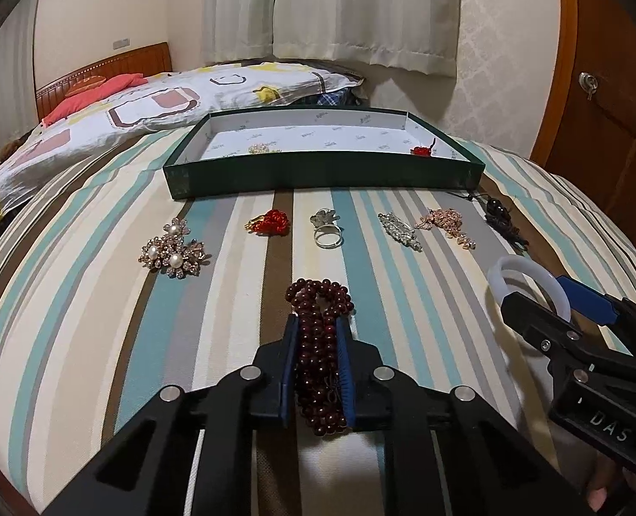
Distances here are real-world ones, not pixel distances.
dist the point at (479, 185) to the point at (132, 285)?
366 mm.
What's the camera's distance to the point at (202, 244)?
166 mm.
What's the camera's distance to the point at (273, 124)?
370 mm.
Note to self: check how much farther the point at (479, 185) is from the camera than the point at (202, 395).
207 mm.
The point at (382, 341) is how far from the point at (147, 177)?
299 mm.
what is distance of the point at (382, 341) to the camera
129 mm.
